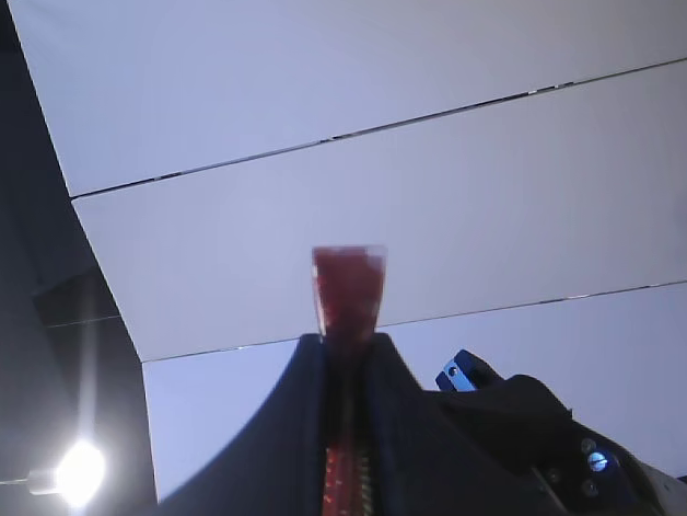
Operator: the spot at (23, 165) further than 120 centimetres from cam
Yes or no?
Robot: Yes
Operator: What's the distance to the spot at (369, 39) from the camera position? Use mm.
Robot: 707 millimetres
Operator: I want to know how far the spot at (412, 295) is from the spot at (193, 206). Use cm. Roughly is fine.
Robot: 37 centimetres
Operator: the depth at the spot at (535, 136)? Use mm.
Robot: 745 millimetres
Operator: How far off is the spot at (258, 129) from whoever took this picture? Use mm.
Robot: 770 millimetres
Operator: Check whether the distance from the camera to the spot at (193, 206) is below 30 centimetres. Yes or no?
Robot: No
